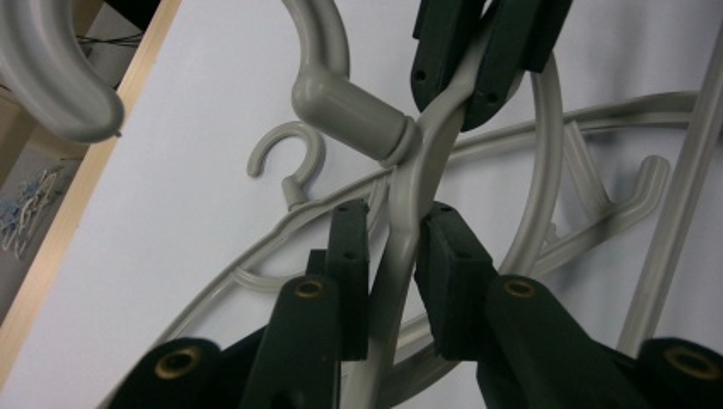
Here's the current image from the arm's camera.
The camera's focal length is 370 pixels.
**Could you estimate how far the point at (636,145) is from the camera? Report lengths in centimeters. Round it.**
18 cm.

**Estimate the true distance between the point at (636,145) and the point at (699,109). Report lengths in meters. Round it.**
0.03 m.

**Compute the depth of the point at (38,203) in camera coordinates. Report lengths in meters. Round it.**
1.77 m.

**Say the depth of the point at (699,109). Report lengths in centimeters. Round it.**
17 cm.

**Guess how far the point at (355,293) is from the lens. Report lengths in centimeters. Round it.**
7 cm.

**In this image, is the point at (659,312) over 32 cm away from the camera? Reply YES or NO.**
NO.

